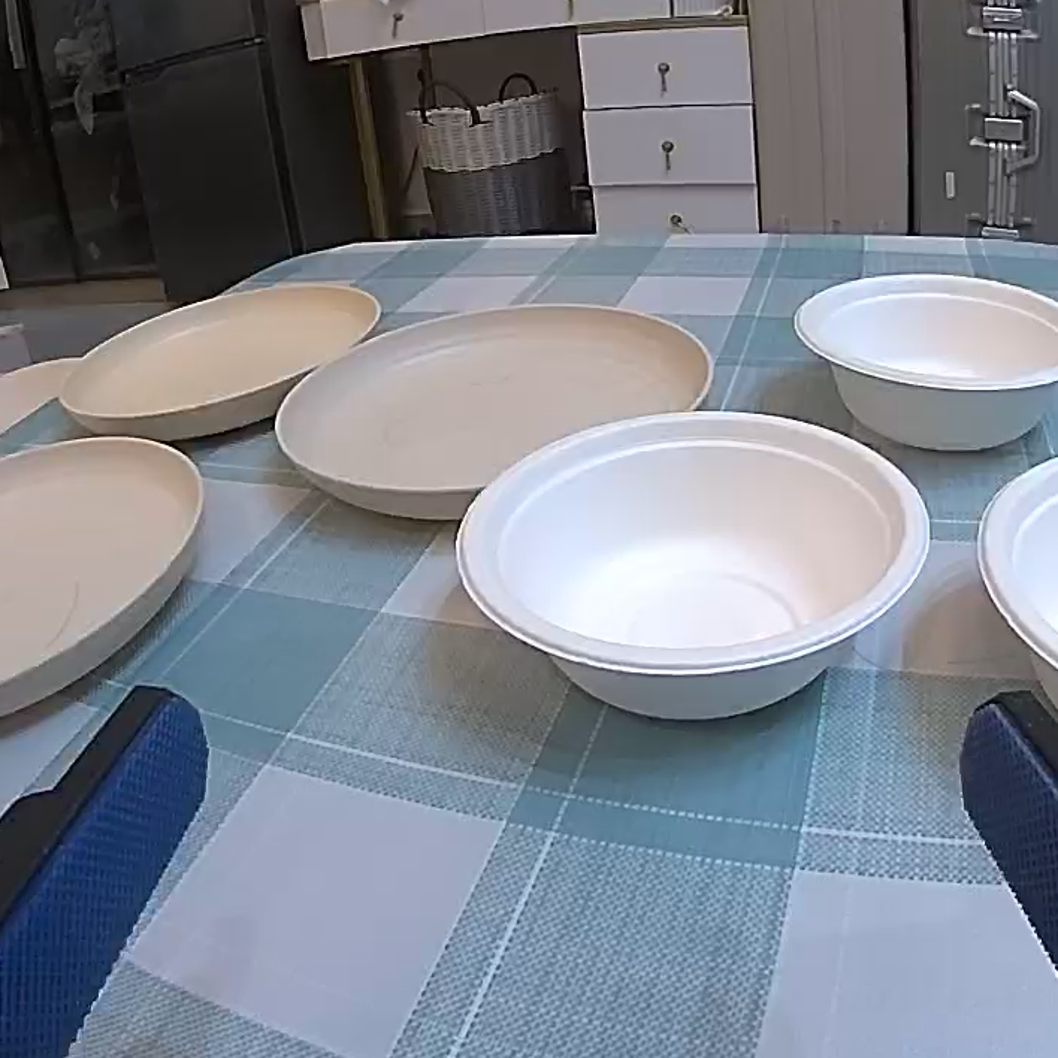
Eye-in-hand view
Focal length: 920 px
Q1. If a marble started at the smaller white dish seen at (694, 568) and rolled straight toward the right edge of the photo, would it cross the photo's centre line? Answer in JSON.
A1. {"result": "no"}

Q2. If you stood in front of the camera looking at it, would the large cream plate seen at (212, 365) be on your left? Answer in JSON.
A2. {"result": "no"}

Q3. To slide the smaller white dish seen at (694, 568) away from the centre of the photo, which side of it should you push on, left or right? Answer in JSON.
A3. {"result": "left"}

Q4. If the large cream plate seen at (212, 365) gets towed away from the middle of the image, which side goes last, left or right? Answer in JSON.
A4. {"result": "right"}

